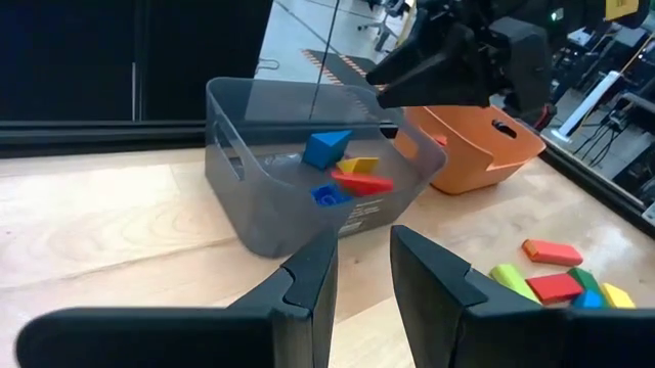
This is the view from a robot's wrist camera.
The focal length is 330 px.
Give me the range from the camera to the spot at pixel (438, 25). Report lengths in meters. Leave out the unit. 0.291
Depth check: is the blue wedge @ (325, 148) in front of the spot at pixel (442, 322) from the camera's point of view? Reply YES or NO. NO.
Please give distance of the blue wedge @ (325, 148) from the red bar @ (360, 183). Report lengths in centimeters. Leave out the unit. 5.4
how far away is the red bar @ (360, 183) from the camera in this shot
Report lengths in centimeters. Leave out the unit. 33.8
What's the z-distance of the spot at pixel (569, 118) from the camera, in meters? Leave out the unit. 3.872
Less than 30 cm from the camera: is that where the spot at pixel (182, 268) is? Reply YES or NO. YES.
